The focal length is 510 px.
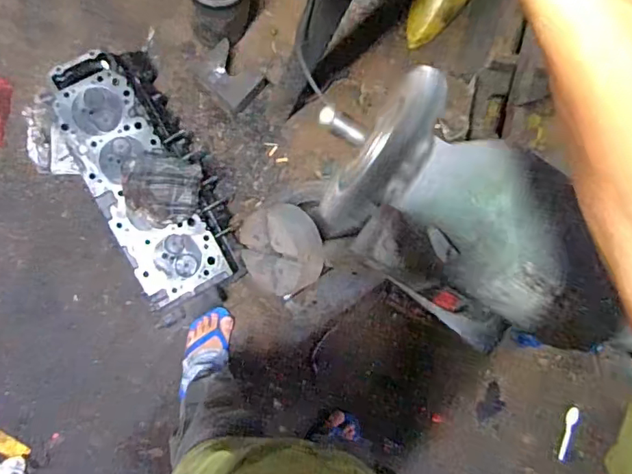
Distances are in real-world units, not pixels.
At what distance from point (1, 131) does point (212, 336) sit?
2.591ft

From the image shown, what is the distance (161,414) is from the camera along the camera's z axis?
129.8 cm

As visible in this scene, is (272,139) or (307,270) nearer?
(307,270)

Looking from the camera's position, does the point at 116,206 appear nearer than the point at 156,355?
Yes

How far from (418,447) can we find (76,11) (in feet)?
5.037

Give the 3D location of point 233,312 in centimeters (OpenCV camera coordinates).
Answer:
(-22.4, 20.2, 135.9)

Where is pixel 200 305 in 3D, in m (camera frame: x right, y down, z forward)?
(-0.288, 0.170, 1.238)

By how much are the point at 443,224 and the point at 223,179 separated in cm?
100.7

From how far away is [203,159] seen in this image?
4.389 feet

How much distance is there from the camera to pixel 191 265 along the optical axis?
1167 mm

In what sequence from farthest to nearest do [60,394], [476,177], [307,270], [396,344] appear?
1. [396,344]
2. [60,394]
3. [307,270]
4. [476,177]

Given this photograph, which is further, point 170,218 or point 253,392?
point 253,392

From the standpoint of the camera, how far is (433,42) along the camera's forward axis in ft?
4.841

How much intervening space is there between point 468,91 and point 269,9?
58.4 cm

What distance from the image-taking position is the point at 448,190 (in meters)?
0.439

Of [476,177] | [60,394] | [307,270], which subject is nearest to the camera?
[476,177]

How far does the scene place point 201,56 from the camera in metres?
1.402

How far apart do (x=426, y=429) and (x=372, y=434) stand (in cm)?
16.0

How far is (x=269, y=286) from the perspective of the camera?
46.29 inches

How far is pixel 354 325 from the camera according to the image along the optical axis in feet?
4.654

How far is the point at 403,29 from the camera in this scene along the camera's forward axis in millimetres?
1483

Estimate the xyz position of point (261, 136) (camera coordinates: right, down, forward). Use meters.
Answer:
(-0.148, -0.265, 1.365)

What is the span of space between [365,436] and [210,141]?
0.912 metres
